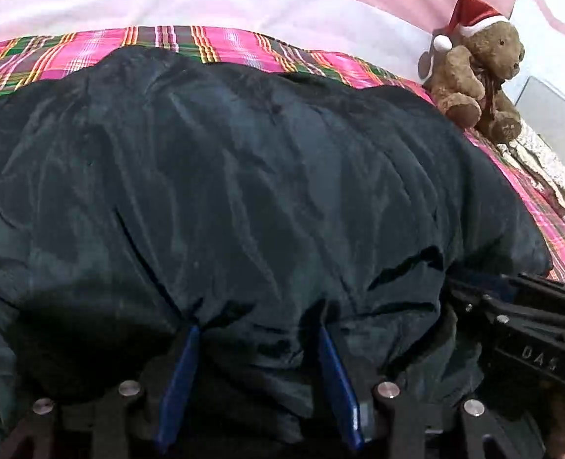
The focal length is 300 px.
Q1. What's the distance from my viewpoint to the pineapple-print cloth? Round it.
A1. There isn't a pineapple-print cloth in this view.

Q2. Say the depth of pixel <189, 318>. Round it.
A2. 4 inches.

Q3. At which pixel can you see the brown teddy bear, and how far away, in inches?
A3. <483, 71>, 25 inches

